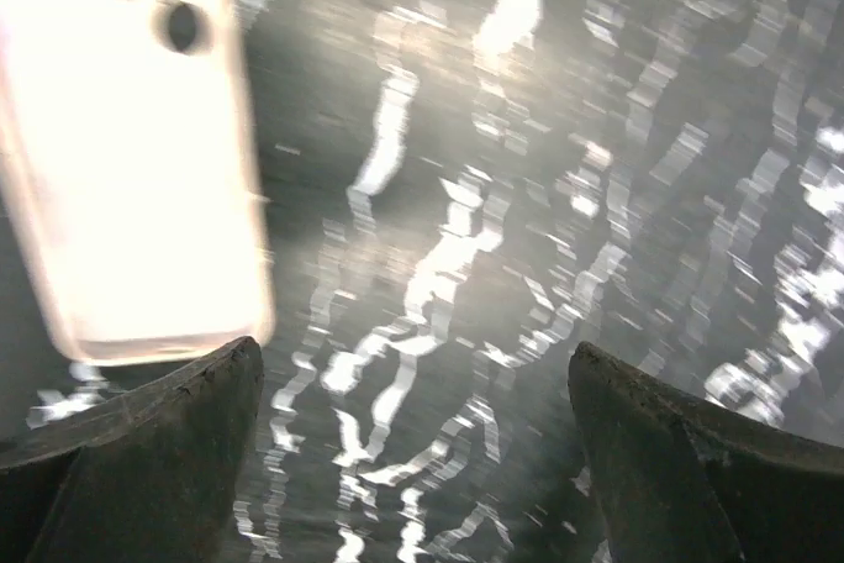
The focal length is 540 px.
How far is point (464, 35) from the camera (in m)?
0.198
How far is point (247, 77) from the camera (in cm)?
18.7
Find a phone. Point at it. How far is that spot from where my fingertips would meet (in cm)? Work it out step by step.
Where the fingertips would meet: pixel (413, 353), depth ≈ 14.9 cm
Phone: pixel (103, 67), depth ≈ 17.5 cm
Forward = object depth - fingertip depth = 17.5 - 14.9 = 2.6 cm
Right of the fingertips ≈ -10.3 cm
Down from the fingertips ≈ -9.1 cm
Straight-line distance = √(forward² + right² + down²) = √(2.6² + (-10.3)² + (-9.1)²) = 14.0 cm
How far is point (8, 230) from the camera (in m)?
0.189
